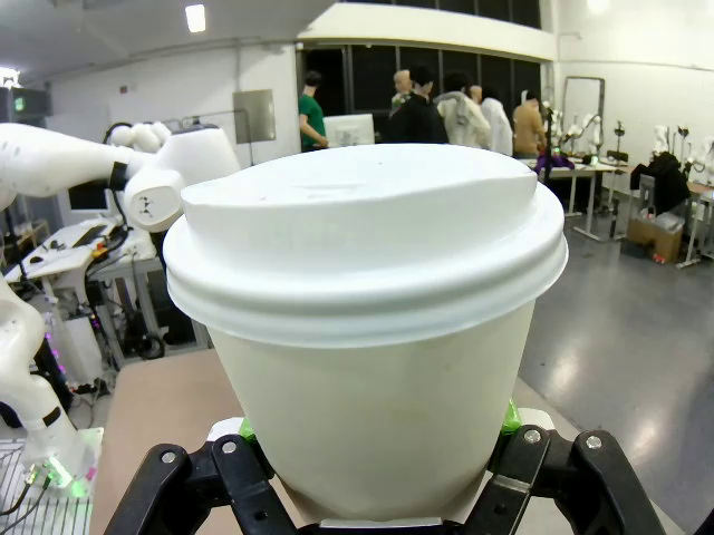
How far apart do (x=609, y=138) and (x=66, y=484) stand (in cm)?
680.1

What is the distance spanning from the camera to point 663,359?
208.2 cm

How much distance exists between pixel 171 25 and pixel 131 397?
4.52m

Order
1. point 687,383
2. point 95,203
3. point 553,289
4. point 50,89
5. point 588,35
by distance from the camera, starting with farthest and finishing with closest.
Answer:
point 588,35
point 50,89
point 553,289
point 95,203
point 687,383

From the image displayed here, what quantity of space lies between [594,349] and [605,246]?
218.1cm

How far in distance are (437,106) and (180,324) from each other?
262.2 centimetres

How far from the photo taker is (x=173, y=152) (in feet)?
1.61

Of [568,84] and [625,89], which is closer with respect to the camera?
[625,89]

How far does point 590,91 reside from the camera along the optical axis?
522.1 cm

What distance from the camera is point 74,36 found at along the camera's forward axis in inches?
112.94

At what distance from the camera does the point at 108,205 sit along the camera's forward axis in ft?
7.88

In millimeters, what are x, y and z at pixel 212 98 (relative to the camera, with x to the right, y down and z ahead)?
(-2131, -2630, 5330)

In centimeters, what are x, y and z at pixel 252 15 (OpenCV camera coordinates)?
(-119.9, -300.8, 387.3)

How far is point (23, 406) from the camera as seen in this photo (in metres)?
0.59

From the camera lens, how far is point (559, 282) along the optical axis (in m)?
3.17

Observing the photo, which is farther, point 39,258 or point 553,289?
point 553,289

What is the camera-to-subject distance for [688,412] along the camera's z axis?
63.71 inches

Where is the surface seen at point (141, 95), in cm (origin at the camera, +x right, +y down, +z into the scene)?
(-315.5, -265.6, 492.9)

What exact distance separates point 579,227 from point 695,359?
2.69 metres

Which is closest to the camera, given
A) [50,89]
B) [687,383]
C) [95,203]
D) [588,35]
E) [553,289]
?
[687,383]

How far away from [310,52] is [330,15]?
2.212 ft

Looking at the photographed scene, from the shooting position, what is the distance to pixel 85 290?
6.358ft

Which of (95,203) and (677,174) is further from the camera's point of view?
(677,174)
